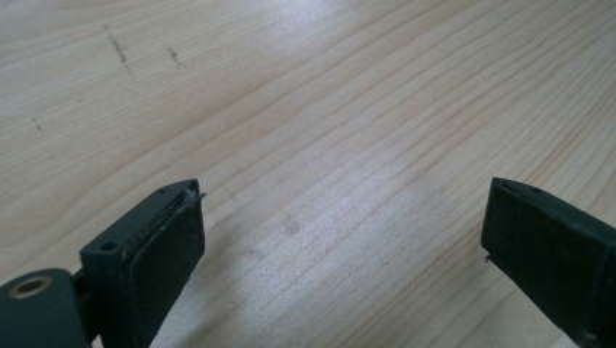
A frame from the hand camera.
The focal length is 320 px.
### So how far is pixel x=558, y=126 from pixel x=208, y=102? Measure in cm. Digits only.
15.1

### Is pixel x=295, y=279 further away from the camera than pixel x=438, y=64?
No

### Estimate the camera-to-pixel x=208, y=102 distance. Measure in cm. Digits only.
14.0

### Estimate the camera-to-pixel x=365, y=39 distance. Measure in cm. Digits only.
15.5

